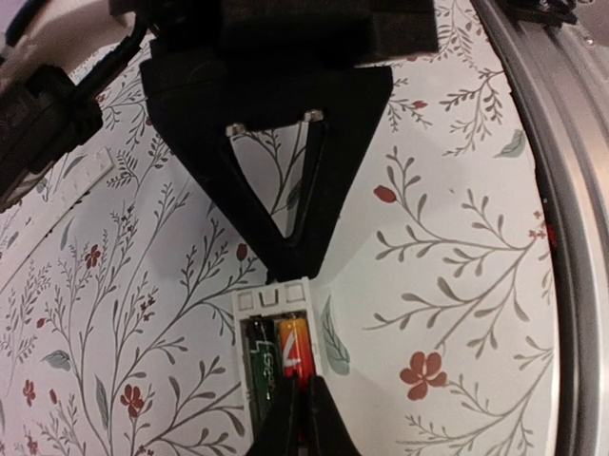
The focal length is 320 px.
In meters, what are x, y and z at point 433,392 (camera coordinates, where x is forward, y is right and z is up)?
(0.105, 0.050, -0.064)

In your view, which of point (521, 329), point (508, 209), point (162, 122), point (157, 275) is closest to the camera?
point (162, 122)

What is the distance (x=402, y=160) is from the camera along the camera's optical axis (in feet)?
0.490

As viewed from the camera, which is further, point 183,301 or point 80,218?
point 80,218

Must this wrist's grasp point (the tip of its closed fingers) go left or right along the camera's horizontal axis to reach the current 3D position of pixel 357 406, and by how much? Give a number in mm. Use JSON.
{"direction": "right", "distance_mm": 21}

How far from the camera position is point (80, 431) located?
12.1 centimetres

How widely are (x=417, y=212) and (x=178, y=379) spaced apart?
13.0 centimetres

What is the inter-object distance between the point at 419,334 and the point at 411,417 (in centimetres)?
3.3

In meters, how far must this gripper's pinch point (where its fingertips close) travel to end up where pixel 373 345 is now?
0.037

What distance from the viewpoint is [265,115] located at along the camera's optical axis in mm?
80

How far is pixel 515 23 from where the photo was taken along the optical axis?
17.9 centimetres

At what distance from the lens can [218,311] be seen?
0.137 metres

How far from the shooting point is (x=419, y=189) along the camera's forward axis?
141mm

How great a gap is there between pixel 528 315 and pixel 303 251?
0.097m

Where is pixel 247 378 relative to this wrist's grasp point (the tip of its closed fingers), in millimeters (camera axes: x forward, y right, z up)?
(10, -19, -2)

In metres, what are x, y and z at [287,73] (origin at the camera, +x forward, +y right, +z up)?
(0.074, -0.004, 0.037)

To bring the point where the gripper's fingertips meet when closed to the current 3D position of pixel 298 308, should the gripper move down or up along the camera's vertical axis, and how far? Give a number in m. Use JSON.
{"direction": "up", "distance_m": 0.023}

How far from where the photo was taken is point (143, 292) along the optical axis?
0.149m

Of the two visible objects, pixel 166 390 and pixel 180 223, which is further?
pixel 180 223

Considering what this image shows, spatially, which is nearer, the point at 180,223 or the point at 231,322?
the point at 231,322

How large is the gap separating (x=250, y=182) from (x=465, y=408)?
14.1cm

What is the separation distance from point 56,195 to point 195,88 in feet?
0.681

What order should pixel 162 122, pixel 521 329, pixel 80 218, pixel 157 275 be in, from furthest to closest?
pixel 80 218
pixel 157 275
pixel 521 329
pixel 162 122

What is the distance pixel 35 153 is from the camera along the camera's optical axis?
0.223ft

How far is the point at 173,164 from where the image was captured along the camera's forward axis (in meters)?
0.180

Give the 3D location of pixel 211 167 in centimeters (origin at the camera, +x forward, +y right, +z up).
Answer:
(8.4, -2.4, 1.5)

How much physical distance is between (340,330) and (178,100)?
0.100 metres
